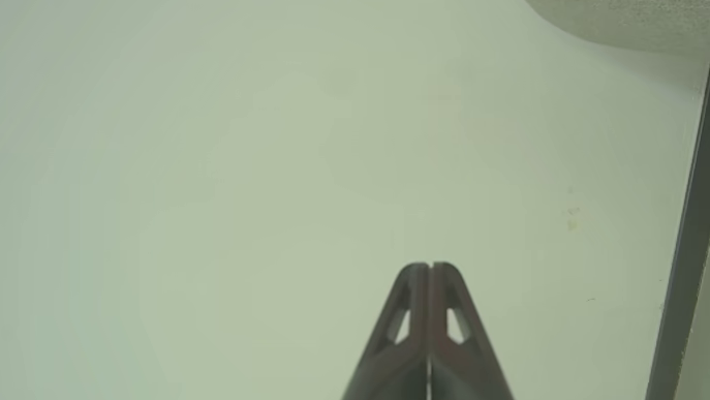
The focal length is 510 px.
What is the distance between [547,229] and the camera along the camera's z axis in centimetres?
64.6

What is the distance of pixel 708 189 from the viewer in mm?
619

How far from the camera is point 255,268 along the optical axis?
66.6 centimetres

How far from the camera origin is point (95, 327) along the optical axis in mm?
687

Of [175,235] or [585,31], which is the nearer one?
[585,31]

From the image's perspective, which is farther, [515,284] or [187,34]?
[515,284]

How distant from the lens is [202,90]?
1.943 ft

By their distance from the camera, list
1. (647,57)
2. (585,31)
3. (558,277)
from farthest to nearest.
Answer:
1. (558,277)
2. (647,57)
3. (585,31)

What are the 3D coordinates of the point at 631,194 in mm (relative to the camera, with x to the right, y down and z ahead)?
(363, -11, 626)

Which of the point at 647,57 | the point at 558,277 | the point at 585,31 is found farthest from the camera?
the point at 558,277

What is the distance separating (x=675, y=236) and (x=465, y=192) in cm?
31.4

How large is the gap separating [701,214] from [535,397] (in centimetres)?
37.0

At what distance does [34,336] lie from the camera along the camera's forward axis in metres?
0.689

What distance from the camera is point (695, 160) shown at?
0.607 meters

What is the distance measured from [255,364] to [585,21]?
58.9 centimetres

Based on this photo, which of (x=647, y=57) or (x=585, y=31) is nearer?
(x=585, y=31)

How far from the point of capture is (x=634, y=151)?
23.88 inches

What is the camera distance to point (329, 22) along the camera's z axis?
1.856 ft

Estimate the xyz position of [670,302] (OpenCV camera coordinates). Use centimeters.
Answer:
(46.7, 14.8, 68.0)

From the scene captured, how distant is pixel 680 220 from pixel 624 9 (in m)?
0.481

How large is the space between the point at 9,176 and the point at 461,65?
503mm

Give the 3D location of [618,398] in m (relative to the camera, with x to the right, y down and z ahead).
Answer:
(0.428, 0.323, 0.745)

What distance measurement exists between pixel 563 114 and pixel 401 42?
0.680ft
